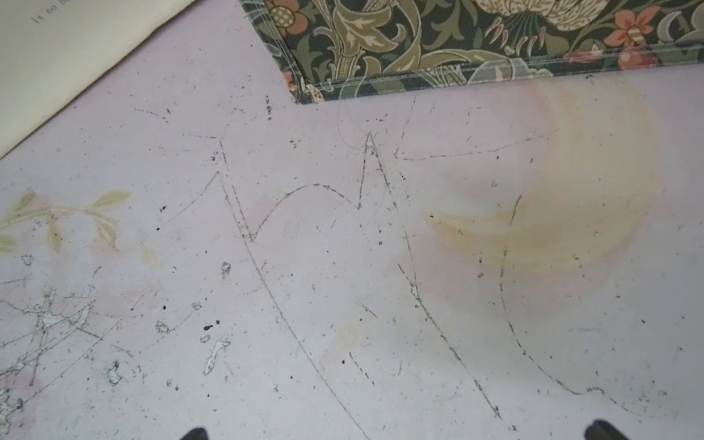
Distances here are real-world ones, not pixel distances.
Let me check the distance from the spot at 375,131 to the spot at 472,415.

16.9 cm

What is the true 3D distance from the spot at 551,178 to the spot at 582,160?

2.1 cm

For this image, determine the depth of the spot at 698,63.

20.9 cm

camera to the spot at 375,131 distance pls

25.3 cm

